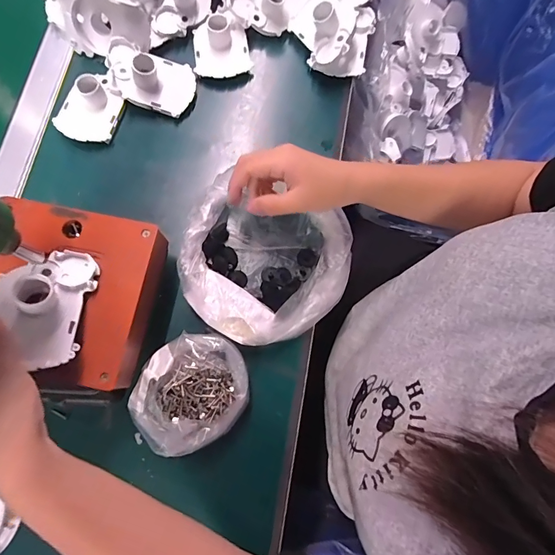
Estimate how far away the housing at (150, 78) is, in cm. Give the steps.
Edge pixels: (105, 61), (195, 95)
Actual size ≈ 11.4 cm
Size in the image = √((195 - 105)² + (95 - 61)²) = 96 px
Focal length ≈ 380 px
Depth = focal length × actual size / size in the image = 380 × 11.4 / 96 = 45.1 cm
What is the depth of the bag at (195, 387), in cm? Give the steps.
Edge pixels: (184, 332), (184, 455)
Actual size ≈ 12.1 cm
Size in the image = 455 - 332 = 123 px
Depth = focal length × actual size / size in the image = 380 × 12.1 / 123 = 37.4 cm
